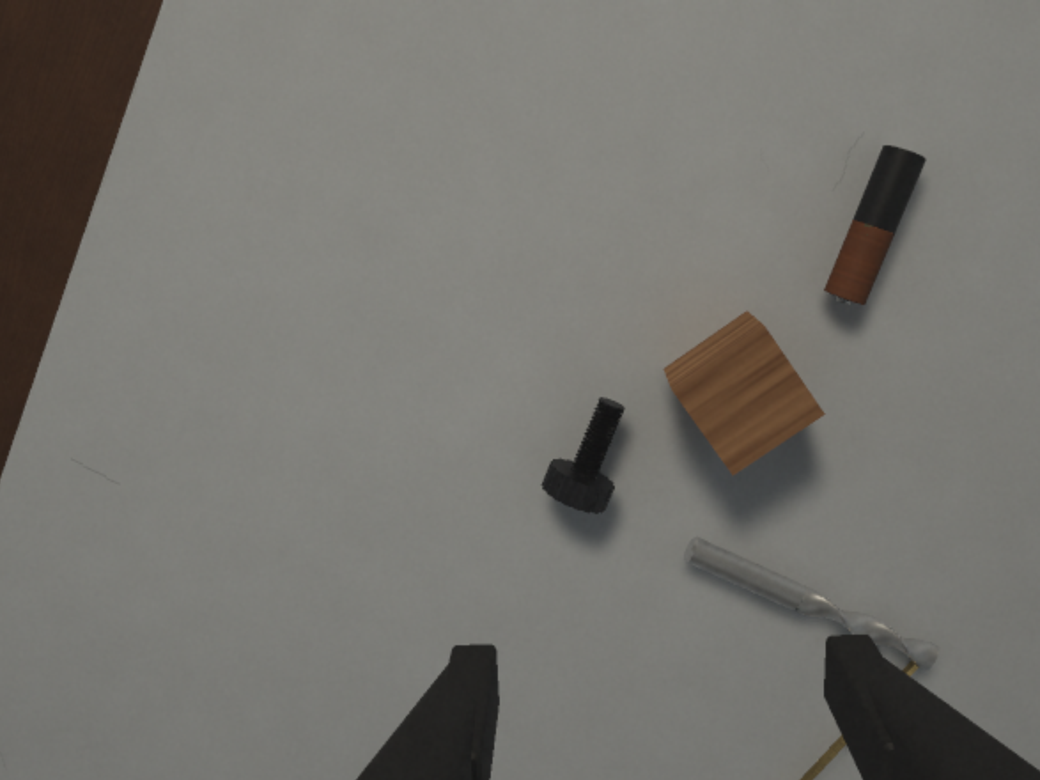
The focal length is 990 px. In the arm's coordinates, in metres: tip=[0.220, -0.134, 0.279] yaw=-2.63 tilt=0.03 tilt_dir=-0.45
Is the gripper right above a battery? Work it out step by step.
Battery: pixel (874, 224)
Spot straight below the gripper: (614, 359)
Gap right in the picture ≈ 0.083 m
Gap up in the picture ≈ 0.044 m
Picture right, in the arm's axes = (cos(yaw), sin(yaw)) = (cos(-2.63), sin(-2.63)) = (-0.872, -0.490)
Picture up, in the arm's axes = (-sin(yaw), cos(yaw)) = (0.490, -0.872)
Move = gap right * picture right + gap up * picture up = 0.083 * (-0.872, -0.490) + 0.044 * (0.490, -0.872) = (-0.051, -0.079) m
New position = tip + move = (0.220, -0.134) + (-0.051, -0.079) = (0.169, -0.213) m
Length of the move = sqrt((-0.051)^2 + (-0.079)^2) = 0.094 m
Lined up (within 0.02 m)? 0.094 >= 0.02, so no
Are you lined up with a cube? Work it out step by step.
Cube: pixel (743, 392)
Spot straight below the gripper: (614, 359)
Gap right in the picture ≈ 0.039 m
Gap up in the picture ≈ -0.006 m
Picture right, in the arm's axes = (cos(yaw), sin(yaw)) = (cos(-2.63), sin(-2.63)) = (-0.872, -0.490)
Picture up, in the arm's axes = (-sin(yaw), cos(yaw)) = (0.490, -0.872)
Move = gap right * picture right + gap up * picture up = 0.039 * (-0.872, -0.490) + (-0.006) * (0.490, -0.872) = (-0.037, -0.014) m
New position = tip + move = (0.220, -0.134) + (-0.037, -0.014) = (0.183, -0.148) m
Length of the move = sqrt((-0.037)^2 + (-0.014)^2) = 0.040 m
Lined up (within 0.02 m)? 0.040 >= 0.02, so no
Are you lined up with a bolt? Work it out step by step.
Bolt: pixel (585, 467)
Spot straight below the gripper: (614, 359)
Gap right in the picture ≈ -0.012 m
Gap up in the picture ≈ -0.035 m
Picture right, in the arm's axes = (cos(yaw), sin(yaw)) = (cos(-2.63), sin(-2.63)) = (-0.872, -0.490)
Picture up, in the arm's axes = (-sin(yaw), cos(yaw)) = (0.490, -0.872)
Move = gap right * picture right + gap up * picture up = -0.012 * (-0.872, -0.490) + (-0.035) * (0.490, -0.872) = (-0.007, 0.036) m
New position = tip + move = (0.220, -0.134) + (-0.007, 0.036) = (0.213, -0.098) m
Length of the move = sqrt((-0.007)^2 + 0.036^2) = 0.037 m
Lined up (within 0.02 m)? 0.037 >= 0.02, so no
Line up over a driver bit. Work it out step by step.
Driver bit: pixel (828, 756)
Spot straight below the gripper: (614, 359)
Gap right in the picture ≈ 0.078 m
Gap up in the picture ≈ -0.155 m
Picture right, in the arm's axes = (cos(yaw), sin(yaw)) = (cos(-2.63), sin(-2.63)) = (-0.872, -0.490)
Picture up, in the arm's axes = (-sin(yaw), cos(yaw)) = (0.490, -0.872)
Move = gap right * picture right + gap up * picture up = 0.078 * (-0.872, -0.490) + (-0.155) * (0.490, -0.872) = (-0.144, 0.097) m
New position = tip + move = (0.220, -0.134) + (-0.144, 0.097) = (0.076, -0.037) m
Length of the move = sqrt((-0.144)^2 + 0.097^2) = 0.174 m
Lined up before the move (within 0.02 m)? 0.174 >= 0.02, so no
